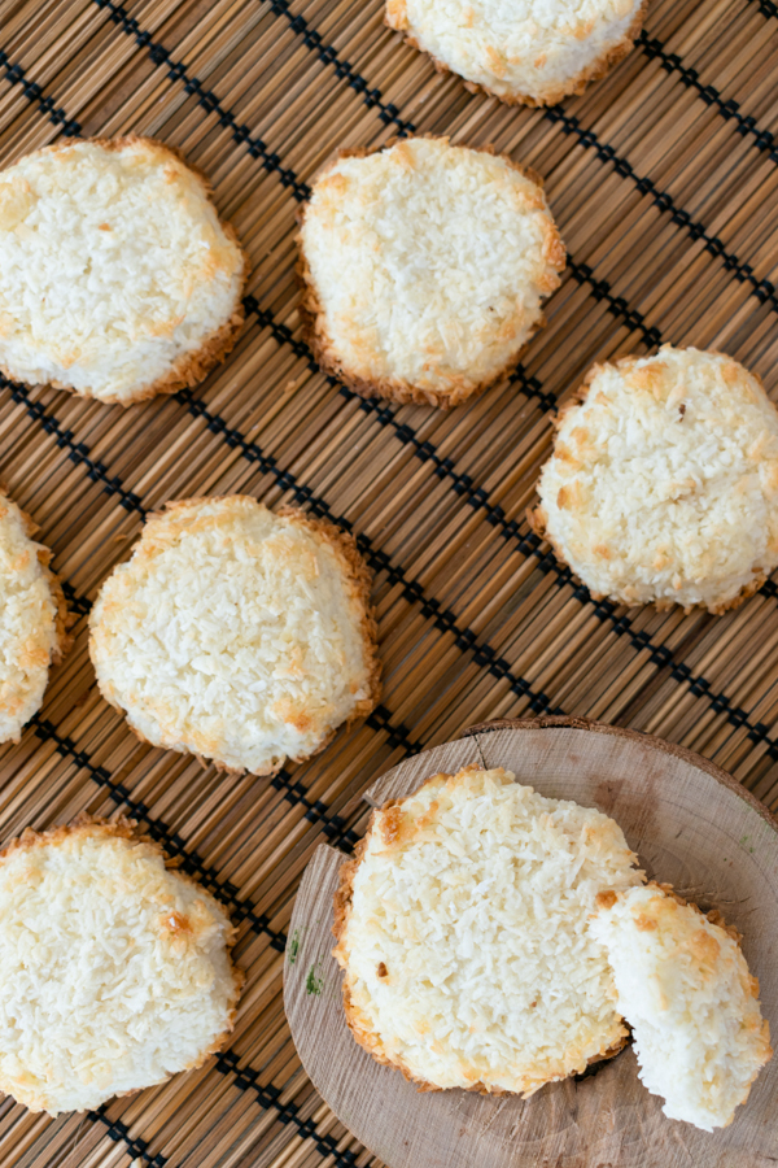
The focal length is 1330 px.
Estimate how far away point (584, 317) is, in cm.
31.7
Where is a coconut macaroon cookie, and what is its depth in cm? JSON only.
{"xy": [480, 933], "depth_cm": 27.6}
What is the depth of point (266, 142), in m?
0.318
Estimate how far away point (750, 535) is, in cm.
29.7
